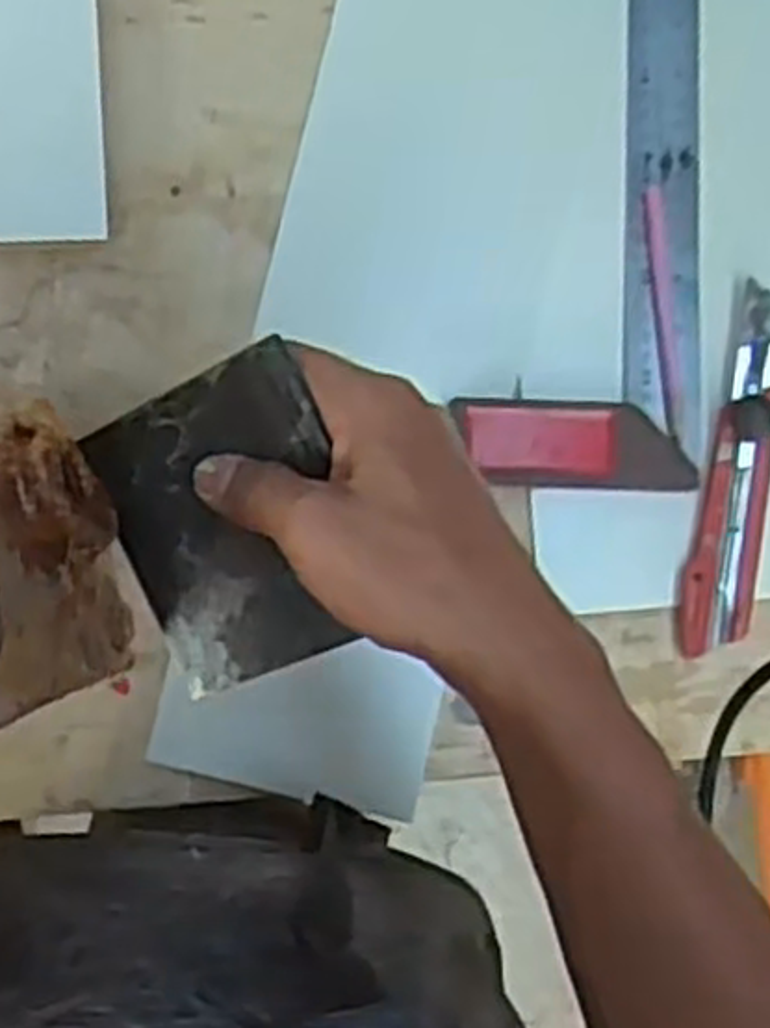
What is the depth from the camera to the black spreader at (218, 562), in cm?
46.9
